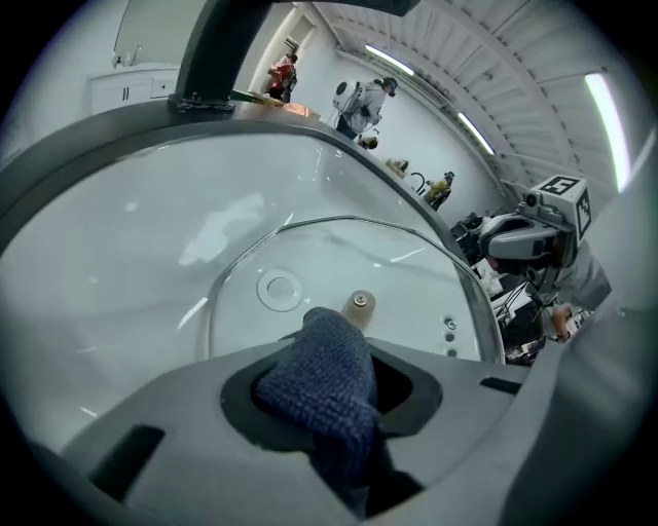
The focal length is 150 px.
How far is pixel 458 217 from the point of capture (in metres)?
3.928

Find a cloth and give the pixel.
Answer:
[328,380]

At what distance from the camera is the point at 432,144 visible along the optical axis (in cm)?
308.6

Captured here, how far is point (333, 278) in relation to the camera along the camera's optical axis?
0.241 m

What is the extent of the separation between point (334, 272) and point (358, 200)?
0.147 metres

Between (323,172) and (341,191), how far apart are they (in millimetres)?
50

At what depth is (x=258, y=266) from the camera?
0.184m

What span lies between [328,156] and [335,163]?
0.019m

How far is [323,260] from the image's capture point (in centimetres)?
24.8

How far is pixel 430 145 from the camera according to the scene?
3.121m

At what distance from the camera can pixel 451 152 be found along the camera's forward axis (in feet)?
9.821

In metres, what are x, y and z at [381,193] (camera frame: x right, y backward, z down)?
(0.102, -0.271, -0.129)

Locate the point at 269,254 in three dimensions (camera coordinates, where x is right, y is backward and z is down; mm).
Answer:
(-78, -202, -10)

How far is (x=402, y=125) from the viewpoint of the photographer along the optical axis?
3064mm
